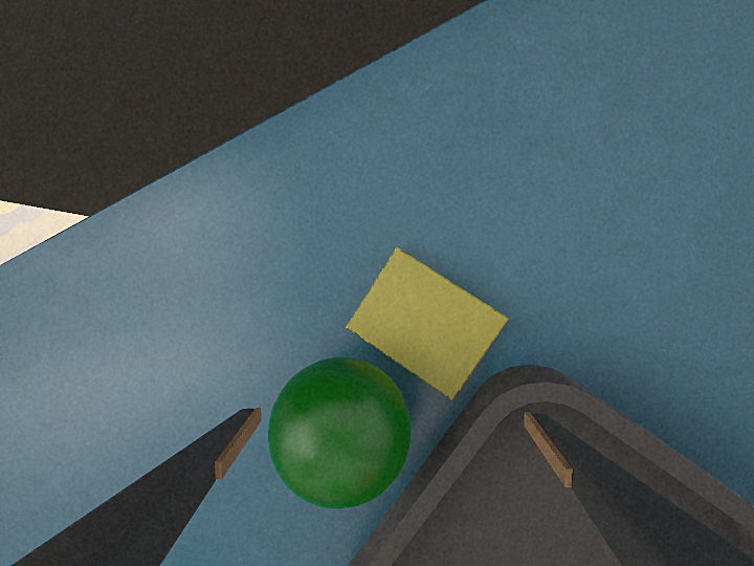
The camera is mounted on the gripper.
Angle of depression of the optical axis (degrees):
79
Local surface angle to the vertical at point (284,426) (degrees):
54
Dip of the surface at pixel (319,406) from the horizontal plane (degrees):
37
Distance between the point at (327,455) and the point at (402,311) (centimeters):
8
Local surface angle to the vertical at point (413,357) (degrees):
90
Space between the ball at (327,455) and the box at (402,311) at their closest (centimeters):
1
